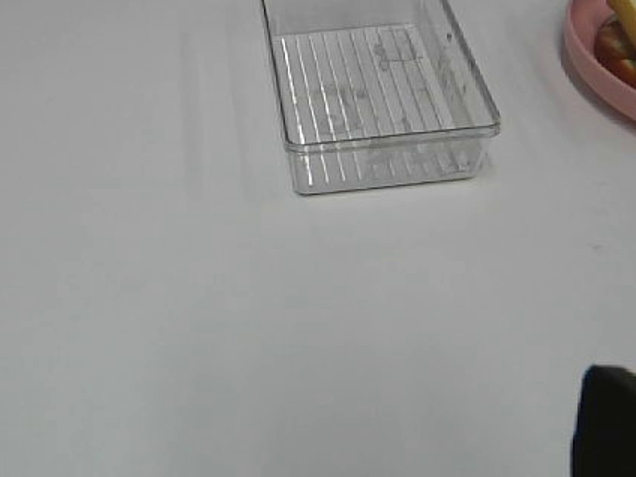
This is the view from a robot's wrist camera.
[request] Q: distance between the spot at (x=129, y=450) and the tray @ (x=377, y=72)? Reply in plain English.
[reply] Between the spot at (x=129, y=450) and the tray @ (x=377, y=72), the distance is 33.0 cm.
[request] Give the 3D distance separating the spot at (x=90, y=204) and the spot at (x=98, y=27). Reply in plain English.
[reply] The vector from the spot at (x=90, y=204) to the spot at (x=98, y=27) has a length of 19.4 cm.
[request] Would you say the spot at (x=302, y=329) or the tray @ (x=377, y=72) is farther from the camera? Reply in plain English.
[reply] Of the spot at (x=302, y=329) and the tray @ (x=377, y=72), the more remote from the camera is the tray @ (x=377, y=72).
